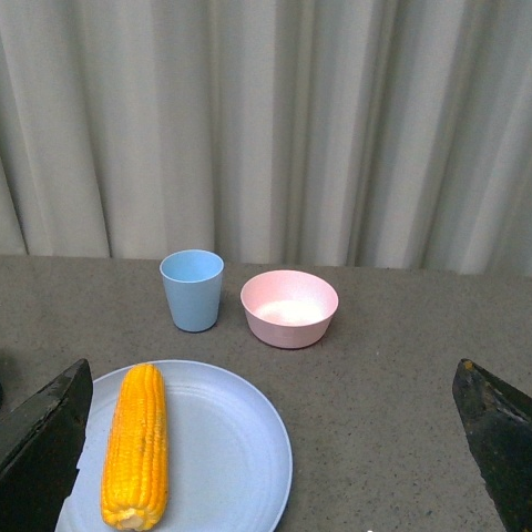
> To line up the gripper with the corn, which way, left or right, should the corn be moved in the camera's view?
right
> From the camera's own point of view, is the corn toward its left or right?
left
